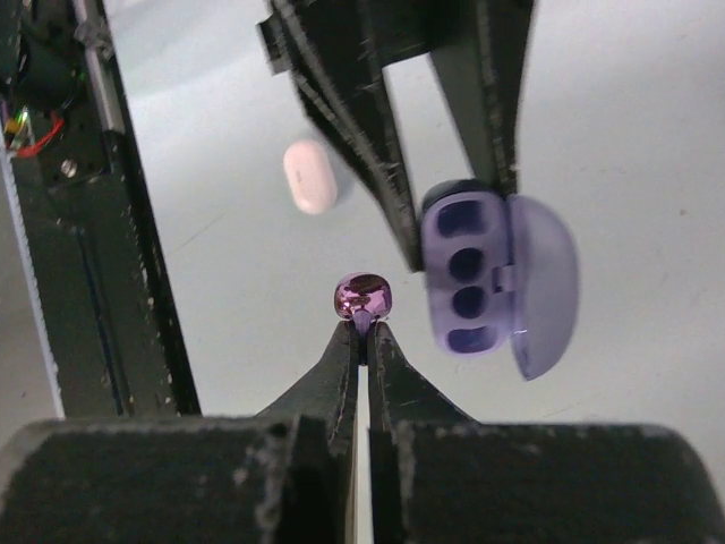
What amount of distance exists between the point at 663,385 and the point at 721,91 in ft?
0.803

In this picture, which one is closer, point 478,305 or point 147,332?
point 478,305

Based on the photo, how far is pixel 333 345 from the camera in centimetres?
12.0

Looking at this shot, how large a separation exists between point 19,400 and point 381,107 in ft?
1.737

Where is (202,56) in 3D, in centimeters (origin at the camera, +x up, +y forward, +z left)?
(20.6, 46.6, 15.3)

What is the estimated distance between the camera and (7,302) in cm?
49.5

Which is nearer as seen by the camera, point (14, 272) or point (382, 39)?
point (382, 39)

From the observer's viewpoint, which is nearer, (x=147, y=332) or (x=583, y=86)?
(x=583, y=86)

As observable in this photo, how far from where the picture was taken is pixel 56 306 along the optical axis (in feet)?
1.589

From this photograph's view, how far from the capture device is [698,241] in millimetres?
391

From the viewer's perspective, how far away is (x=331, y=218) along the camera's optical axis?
1.455 feet

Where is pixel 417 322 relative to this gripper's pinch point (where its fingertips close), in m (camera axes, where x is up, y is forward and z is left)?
(-0.027, 0.280, -0.047)

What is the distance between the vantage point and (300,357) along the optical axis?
1.466 feet

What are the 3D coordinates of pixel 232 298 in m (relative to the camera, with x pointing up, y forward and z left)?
(-0.025, 0.459, 0.122)

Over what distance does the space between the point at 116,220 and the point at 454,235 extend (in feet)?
1.390

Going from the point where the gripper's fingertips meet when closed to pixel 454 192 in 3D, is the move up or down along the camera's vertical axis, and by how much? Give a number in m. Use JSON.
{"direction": "up", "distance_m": 0.043}

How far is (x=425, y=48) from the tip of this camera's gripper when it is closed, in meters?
0.096

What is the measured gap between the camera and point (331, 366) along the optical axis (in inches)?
4.10

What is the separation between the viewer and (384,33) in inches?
5.86

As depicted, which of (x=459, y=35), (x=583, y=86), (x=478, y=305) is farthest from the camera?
(x=583, y=86)

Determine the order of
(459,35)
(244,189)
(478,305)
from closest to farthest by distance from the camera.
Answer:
(459,35) < (478,305) < (244,189)

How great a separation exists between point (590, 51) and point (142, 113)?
16.36 inches

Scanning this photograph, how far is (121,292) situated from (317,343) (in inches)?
7.92

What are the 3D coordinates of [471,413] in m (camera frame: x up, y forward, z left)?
(-0.122, 0.420, -0.095)

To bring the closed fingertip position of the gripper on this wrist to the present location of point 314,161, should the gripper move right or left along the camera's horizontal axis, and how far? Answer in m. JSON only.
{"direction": "left", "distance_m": 0.043}

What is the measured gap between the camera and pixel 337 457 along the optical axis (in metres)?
0.044

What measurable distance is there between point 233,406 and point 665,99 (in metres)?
0.462
